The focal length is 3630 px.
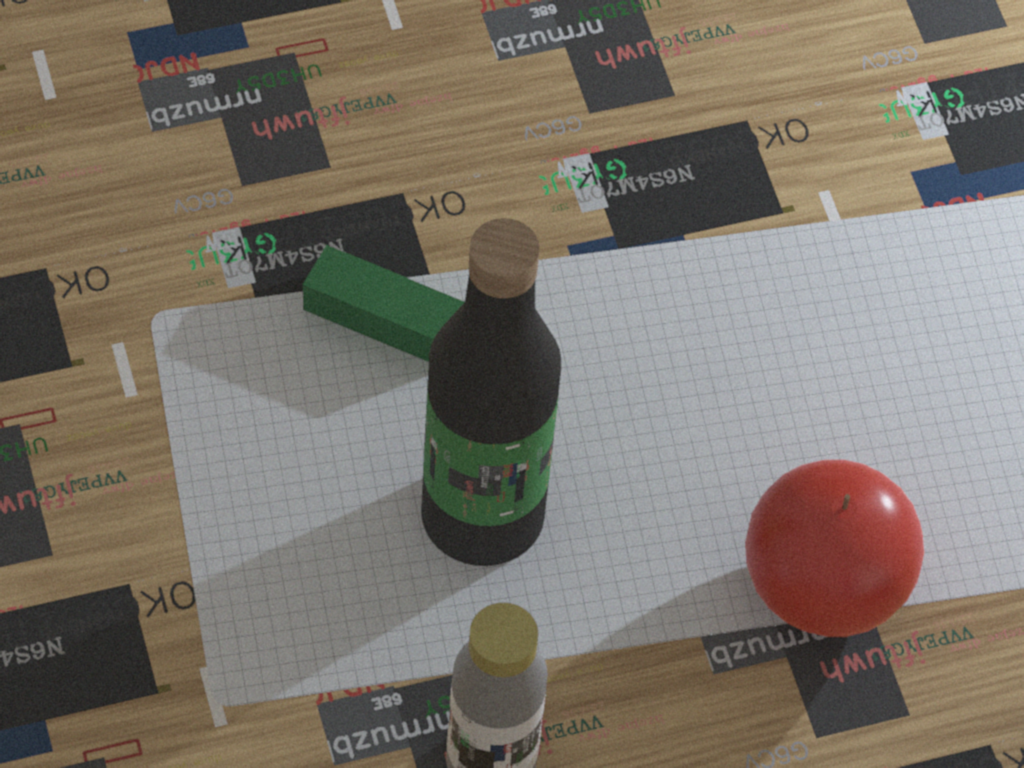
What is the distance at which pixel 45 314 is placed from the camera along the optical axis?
179.8 cm

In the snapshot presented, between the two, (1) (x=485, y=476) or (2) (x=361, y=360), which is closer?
(1) (x=485, y=476)

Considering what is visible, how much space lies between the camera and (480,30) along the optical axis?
1902mm

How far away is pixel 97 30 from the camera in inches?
74.42

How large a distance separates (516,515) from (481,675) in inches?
5.28

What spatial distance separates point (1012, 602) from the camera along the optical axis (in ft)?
5.706

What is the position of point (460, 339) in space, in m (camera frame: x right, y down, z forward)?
(-0.023, -0.020, 1.602)

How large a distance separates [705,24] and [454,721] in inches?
18.13

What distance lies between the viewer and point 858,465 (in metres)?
1.698

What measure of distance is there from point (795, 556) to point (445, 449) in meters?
0.169

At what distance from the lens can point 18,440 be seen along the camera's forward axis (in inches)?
69.29

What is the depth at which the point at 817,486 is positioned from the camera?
1.681 m

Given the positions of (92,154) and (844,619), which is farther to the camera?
(92,154)

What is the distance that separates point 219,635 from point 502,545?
0.140 metres

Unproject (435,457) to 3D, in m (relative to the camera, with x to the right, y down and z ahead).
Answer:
(-0.035, 0.034, 1.674)

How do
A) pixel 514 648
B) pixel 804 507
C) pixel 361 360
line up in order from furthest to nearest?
1. pixel 361 360
2. pixel 804 507
3. pixel 514 648

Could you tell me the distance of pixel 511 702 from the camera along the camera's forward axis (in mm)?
1592

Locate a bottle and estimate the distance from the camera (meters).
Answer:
(497, 692), 1.587 meters
